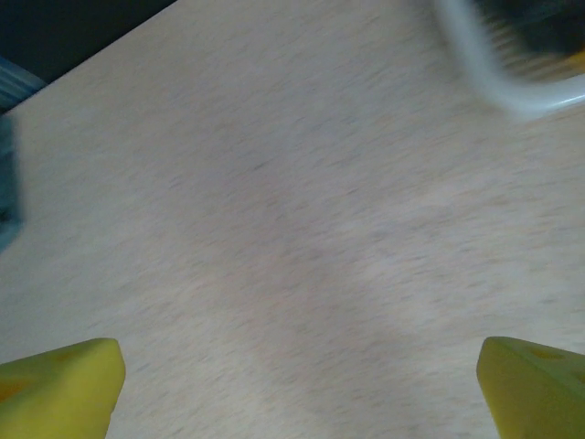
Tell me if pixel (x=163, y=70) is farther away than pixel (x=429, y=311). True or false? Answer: True.
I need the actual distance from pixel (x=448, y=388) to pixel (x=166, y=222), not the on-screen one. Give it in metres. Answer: I'd say 0.315 m.
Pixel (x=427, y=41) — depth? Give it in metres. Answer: Maybe 0.326 m.
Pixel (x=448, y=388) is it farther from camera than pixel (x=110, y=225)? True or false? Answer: False.
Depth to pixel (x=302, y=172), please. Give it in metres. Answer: I'd estimate 0.347 m.
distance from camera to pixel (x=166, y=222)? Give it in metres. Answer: I'd say 0.400 m.
